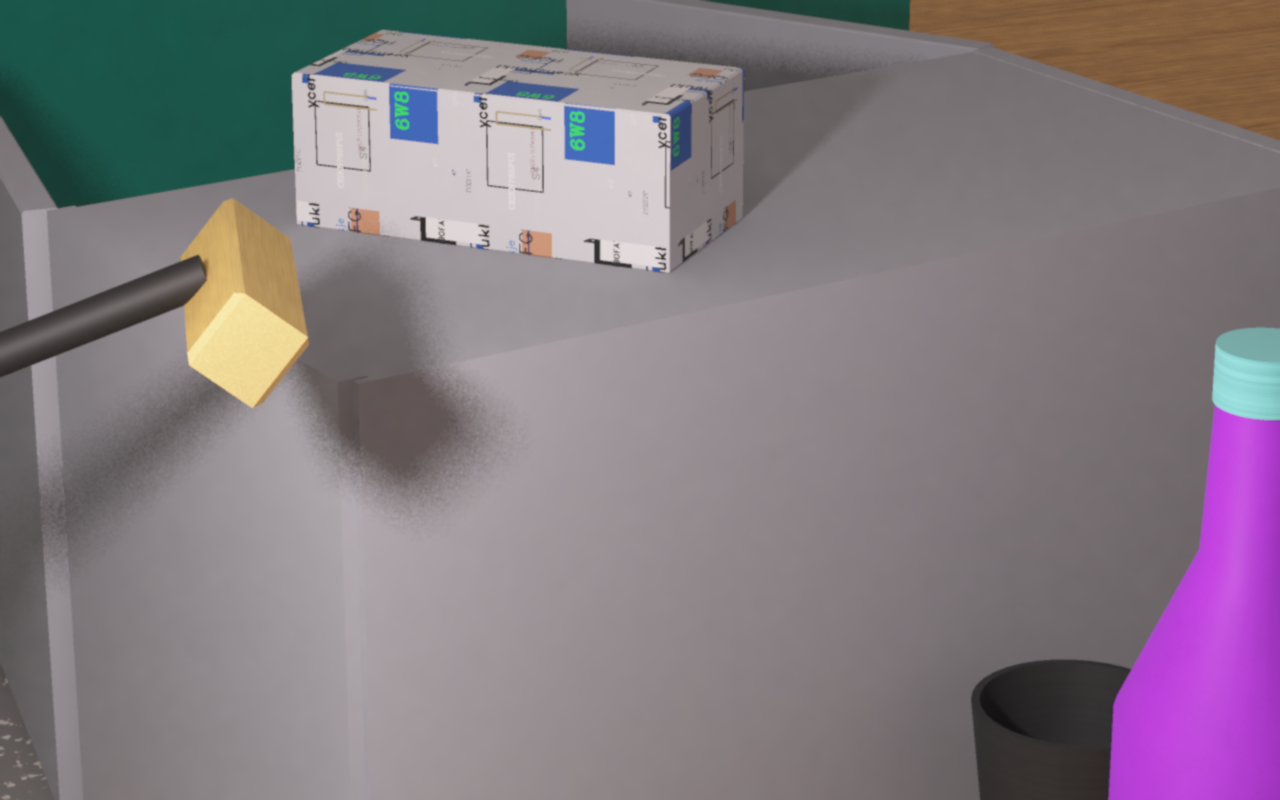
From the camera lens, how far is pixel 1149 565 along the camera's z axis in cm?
128.6

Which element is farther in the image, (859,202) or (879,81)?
(879,81)

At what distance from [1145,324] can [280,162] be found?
29.32 inches

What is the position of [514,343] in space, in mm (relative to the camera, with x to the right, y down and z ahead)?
(-41, -18, 1098)

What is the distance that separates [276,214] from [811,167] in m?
0.208

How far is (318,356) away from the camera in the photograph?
1.084 m

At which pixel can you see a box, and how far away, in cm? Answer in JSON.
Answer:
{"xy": [520, 149], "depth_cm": 117.3}

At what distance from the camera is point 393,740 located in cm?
111.0

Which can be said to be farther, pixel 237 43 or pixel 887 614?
pixel 237 43

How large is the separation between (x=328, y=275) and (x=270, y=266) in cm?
21.8

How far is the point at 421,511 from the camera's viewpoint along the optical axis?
3.575 ft

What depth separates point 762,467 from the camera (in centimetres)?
116.5

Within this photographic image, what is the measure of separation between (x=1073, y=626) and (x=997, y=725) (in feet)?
0.332

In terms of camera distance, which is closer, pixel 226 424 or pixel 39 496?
pixel 226 424

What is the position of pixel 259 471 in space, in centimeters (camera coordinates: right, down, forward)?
(-12.7, 2.4, 112.3)

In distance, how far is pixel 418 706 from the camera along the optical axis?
3.648 ft

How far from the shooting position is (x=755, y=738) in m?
1.199

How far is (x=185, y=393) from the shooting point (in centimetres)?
116.2
